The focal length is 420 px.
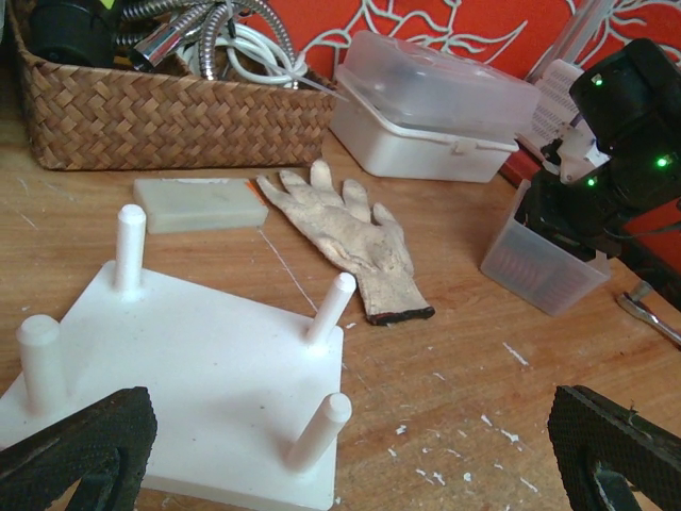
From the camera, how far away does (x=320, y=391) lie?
0.247 m

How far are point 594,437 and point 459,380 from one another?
0.821 feet

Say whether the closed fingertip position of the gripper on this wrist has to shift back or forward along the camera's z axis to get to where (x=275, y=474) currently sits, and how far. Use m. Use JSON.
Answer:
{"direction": "forward", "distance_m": 0.107}

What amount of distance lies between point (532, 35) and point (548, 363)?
61.6 centimetres

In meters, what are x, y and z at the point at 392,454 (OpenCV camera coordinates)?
(0.027, 0.117, 0.251)

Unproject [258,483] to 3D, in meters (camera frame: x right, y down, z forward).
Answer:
(-0.043, 0.106, 0.197)

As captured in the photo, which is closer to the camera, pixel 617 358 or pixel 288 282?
pixel 288 282

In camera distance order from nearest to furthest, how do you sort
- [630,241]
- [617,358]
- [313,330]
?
[313,330]
[617,358]
[630,241]

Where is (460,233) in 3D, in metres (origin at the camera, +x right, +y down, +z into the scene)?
(0.135, -0.032, 0.499)

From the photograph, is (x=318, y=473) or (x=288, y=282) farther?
(x=288, y=282)

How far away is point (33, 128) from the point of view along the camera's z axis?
0.299 meters

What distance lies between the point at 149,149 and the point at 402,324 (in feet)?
0.834

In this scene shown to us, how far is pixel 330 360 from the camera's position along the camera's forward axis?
266 millimetres

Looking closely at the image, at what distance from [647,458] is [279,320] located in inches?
9.05

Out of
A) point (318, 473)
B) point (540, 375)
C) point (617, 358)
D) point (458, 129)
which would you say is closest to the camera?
point (318, 473)

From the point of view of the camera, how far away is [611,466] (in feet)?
0.239

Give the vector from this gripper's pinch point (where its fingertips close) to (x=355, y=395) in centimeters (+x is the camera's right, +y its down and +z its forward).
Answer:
(0.5, 5.5, 17.7)

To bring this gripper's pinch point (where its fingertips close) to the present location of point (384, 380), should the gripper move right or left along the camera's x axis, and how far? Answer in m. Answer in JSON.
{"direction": "right", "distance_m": 0.025}

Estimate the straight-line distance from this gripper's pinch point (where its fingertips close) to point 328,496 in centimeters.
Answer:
13.7

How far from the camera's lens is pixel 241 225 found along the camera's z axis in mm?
351

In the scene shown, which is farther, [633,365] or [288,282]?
[633,365]

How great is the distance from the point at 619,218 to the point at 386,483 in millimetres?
301

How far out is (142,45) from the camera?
317mm

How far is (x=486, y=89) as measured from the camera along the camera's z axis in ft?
1.689

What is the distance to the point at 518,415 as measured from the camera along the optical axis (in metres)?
0.313

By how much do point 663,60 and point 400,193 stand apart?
0.278 m

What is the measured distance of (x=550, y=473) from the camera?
0.285 metres
